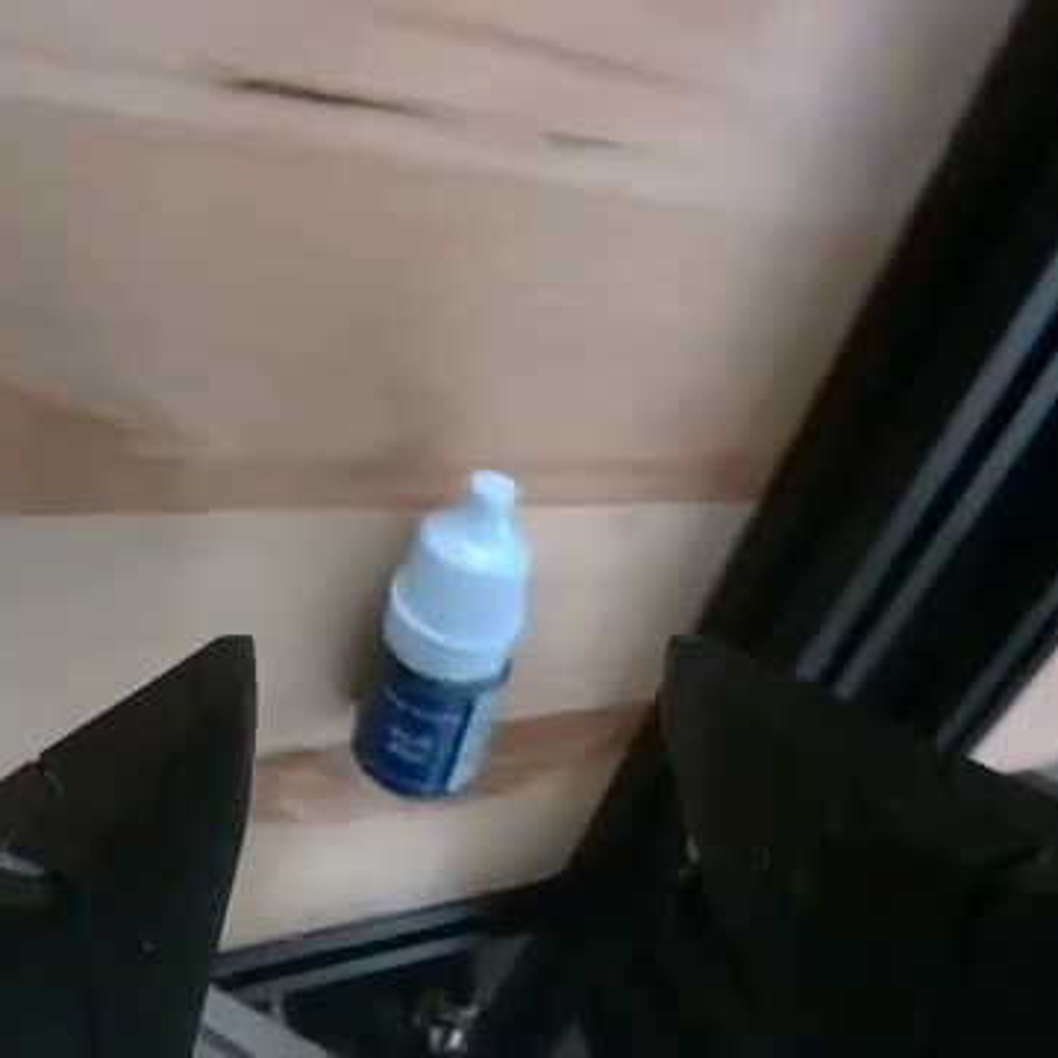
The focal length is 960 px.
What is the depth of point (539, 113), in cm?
10.0
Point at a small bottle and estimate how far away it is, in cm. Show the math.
Pixel: (459, 586)
Edges: (385, 619), (514, 648)
Size in the image = √((514 - 385)² + (648 - 619)²) = 132 px
Real size ≈ 1.7 cm
Depth = focal length × real size / size in the image = 960 × 1.7 / 132 = 12.4 cm
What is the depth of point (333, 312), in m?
0.10
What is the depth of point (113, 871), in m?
0.06
